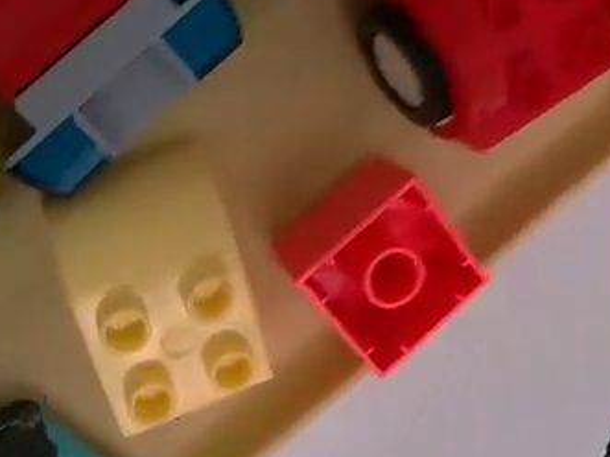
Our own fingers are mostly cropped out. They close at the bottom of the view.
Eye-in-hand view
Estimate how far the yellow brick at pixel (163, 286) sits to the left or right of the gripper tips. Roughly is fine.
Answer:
0.03 m left
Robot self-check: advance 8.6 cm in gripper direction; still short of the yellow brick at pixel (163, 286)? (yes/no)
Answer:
No
